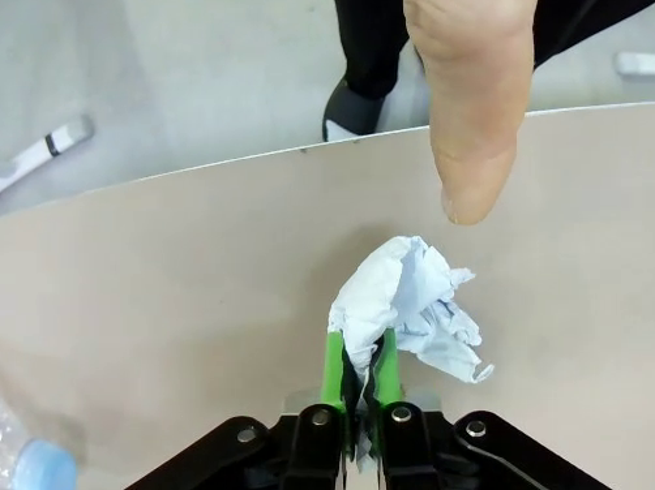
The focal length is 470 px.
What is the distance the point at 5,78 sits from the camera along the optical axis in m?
1.029

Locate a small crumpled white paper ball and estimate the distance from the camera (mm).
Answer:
(407, 304), 150 mm

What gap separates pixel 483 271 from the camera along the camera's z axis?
17.2cm

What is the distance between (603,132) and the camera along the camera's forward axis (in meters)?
0.167

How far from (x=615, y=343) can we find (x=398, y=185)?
0.116 m

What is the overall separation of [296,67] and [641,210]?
0.959 m

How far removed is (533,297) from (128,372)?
164 mm

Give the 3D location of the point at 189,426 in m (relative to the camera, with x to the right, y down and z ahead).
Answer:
(-0.056, 0.074, 0.178)

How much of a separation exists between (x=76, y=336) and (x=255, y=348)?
0.077 m

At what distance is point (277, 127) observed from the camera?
3.390 ft

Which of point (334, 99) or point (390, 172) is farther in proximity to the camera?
point (334, 99)

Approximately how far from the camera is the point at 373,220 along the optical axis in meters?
0.171

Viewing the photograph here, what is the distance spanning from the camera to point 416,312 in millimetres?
152

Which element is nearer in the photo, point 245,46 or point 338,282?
point 338,282

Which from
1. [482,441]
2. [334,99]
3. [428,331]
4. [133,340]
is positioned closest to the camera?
[482,441]

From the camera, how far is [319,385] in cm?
17.6

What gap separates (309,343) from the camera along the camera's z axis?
175mm

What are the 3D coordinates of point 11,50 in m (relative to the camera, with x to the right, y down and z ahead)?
(-0.876, -0.534, 1.024)
